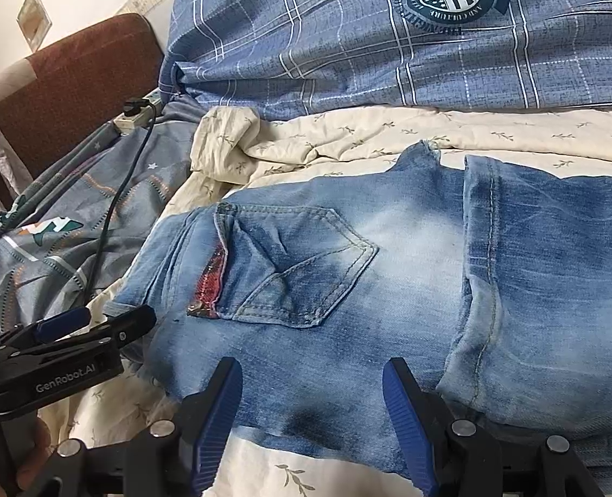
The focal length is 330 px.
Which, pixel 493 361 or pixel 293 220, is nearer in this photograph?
pixel 493 361

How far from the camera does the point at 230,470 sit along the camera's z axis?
0.500 feet

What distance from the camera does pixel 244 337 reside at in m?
0.175

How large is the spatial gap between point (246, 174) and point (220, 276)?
0.246m

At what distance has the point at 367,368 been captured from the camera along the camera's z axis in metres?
0.157

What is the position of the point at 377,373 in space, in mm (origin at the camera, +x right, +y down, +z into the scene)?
(35, 61, 154)

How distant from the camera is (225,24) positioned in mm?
475

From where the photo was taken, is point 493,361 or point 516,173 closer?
point 493,361

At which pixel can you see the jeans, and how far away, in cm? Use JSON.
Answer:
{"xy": [439, 283], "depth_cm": 17.9}

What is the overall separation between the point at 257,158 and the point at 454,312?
343 millimetres

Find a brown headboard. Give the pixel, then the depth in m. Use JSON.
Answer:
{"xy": [49, 93], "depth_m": 0.593}

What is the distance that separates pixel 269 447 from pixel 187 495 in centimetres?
11.0

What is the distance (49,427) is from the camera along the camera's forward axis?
21.4 centimetres

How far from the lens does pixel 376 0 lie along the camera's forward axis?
0.365m

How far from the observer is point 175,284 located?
0.228 meters

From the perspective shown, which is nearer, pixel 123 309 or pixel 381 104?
pixel 123 309

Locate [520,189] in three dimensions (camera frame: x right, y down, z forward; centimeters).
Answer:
(12.7, -3.8, 16.8)

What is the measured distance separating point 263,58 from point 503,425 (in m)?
0.491

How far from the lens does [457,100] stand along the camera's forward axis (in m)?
0.353
